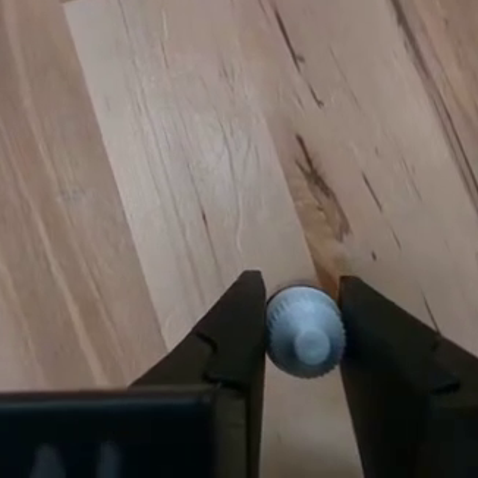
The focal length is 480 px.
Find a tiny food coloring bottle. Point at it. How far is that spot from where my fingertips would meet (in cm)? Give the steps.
Where the fingertips would meet: at (314, 301), depth ≈ 11.0 cm
Tiny food coloring bottle: at (305, 335), depth ≈ 8.6 cm
Forward = object depth - fingertip depth = 8.6 - 11.0 = -2.4 cm
Right of the fingertips ≈ -0.4 cm
Down from the fingertips ≈ 0.2 cm
Distance = sqrt(forward^2 + right^2 + down^2) = sqrt((-2.4)^2 + (-0.4)^2 + 0.2^2) = 2.4 cm
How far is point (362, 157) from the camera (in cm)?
13.3
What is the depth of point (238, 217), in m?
0.129
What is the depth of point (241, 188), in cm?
13.0
